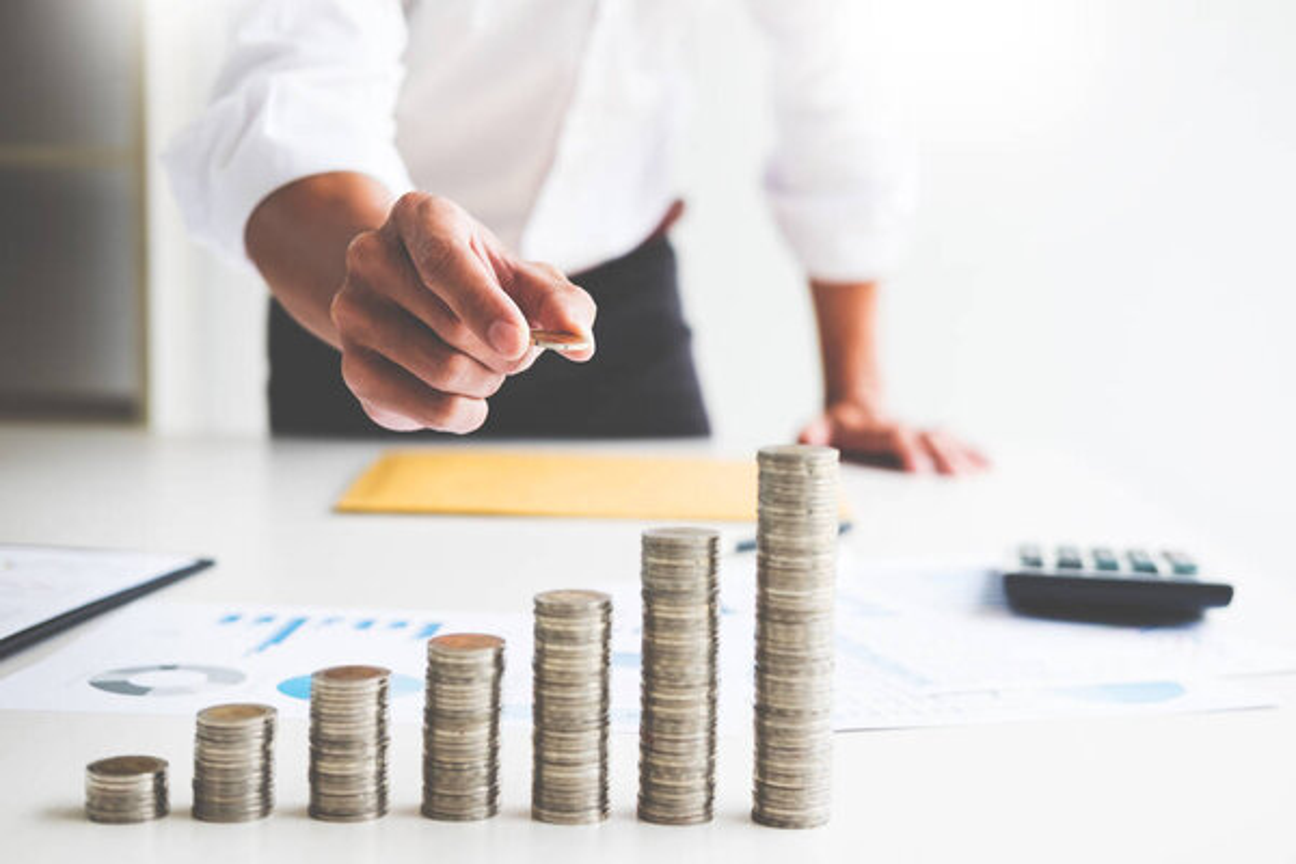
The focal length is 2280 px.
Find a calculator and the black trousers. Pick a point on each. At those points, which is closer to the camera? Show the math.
Calculator: at (1111, 584), depth ~ 117.8 cm
Black trousers: at (554, 385), depth ~ 172.9 cm
Depths: 117.8 < 172.9
Closer: calculator
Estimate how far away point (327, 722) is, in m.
0.912
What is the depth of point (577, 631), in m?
0.913
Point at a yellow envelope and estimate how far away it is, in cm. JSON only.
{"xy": [554, 484], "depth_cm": 149.4}
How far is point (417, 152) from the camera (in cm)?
173.8
